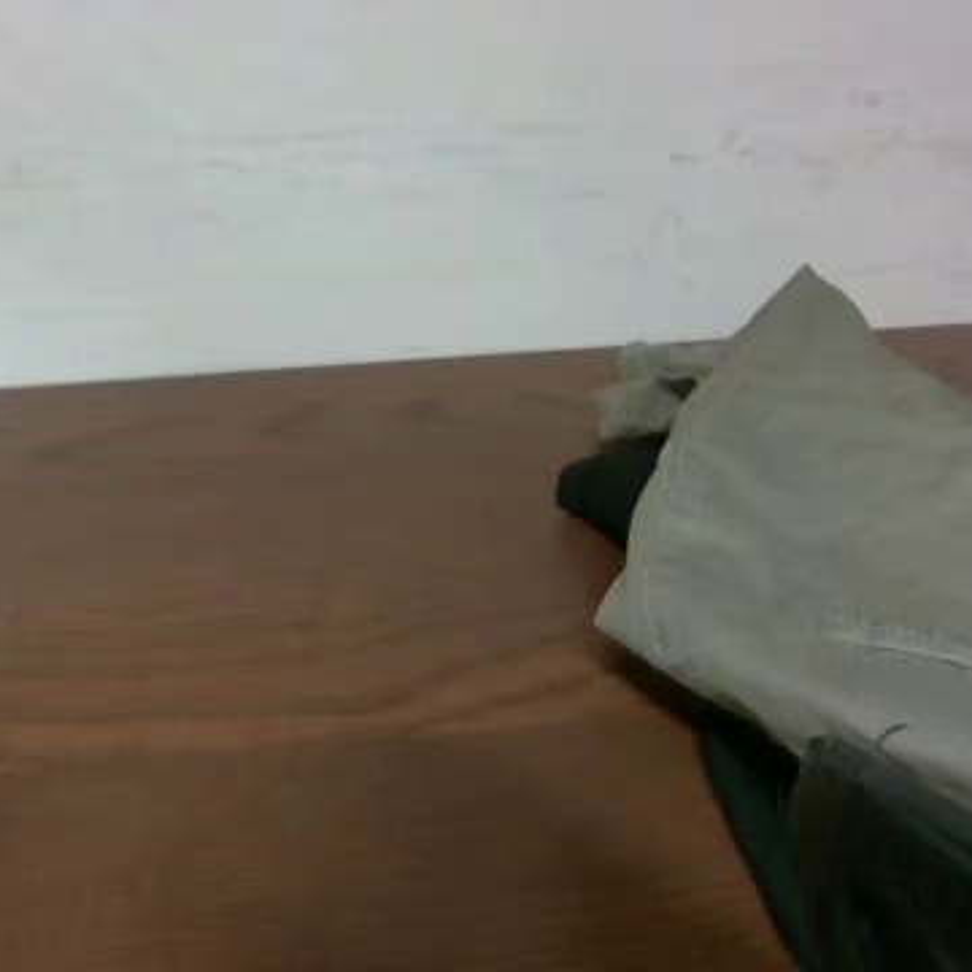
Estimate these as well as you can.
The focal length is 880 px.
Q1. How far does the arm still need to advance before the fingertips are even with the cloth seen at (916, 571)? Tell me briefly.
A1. Approx. 0.177 m.

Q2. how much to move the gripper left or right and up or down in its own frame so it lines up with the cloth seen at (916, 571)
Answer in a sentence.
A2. Go 0.181 m right and 0.074 m down.

